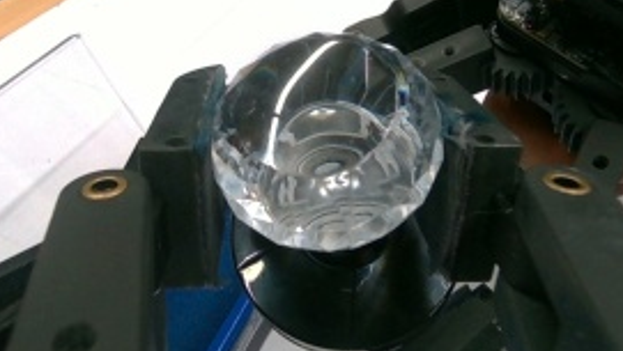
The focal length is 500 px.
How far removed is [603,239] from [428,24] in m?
0.100

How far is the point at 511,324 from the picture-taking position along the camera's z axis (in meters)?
0.080

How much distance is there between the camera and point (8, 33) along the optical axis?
41.6 centimetres

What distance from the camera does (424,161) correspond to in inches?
3.40

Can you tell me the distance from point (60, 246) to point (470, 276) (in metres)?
0.070

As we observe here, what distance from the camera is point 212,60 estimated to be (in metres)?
0.360

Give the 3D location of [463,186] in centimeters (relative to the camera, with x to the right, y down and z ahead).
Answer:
(2.6, 0.2, 8.7)

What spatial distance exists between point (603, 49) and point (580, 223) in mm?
73

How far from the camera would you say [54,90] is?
217 mm

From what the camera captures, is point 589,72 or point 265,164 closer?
point 265,164

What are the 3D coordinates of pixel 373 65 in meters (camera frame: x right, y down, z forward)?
(0.012, -0.021, 0.095)

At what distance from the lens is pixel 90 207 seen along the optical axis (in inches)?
2.80

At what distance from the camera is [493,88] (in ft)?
0.471

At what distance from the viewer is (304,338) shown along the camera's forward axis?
0.330 feet

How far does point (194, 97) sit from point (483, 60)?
8.4 centimetres

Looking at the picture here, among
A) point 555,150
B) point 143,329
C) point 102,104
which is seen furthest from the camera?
point 102,104

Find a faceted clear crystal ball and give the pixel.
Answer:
(327,141)

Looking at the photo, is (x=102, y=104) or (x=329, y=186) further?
(x=102, y=104)
